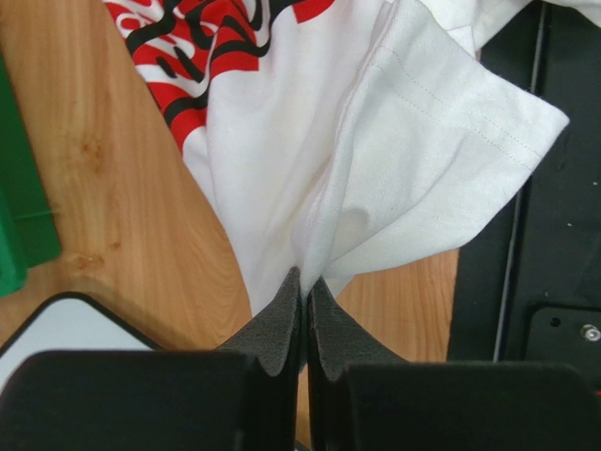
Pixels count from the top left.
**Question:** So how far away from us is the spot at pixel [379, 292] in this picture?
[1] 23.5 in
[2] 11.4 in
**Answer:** 2

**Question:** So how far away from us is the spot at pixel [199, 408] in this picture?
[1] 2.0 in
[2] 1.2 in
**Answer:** 2

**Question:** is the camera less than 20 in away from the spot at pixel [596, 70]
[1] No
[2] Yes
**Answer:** 2

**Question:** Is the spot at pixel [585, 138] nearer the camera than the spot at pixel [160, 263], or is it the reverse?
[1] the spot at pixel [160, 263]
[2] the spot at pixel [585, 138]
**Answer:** 2

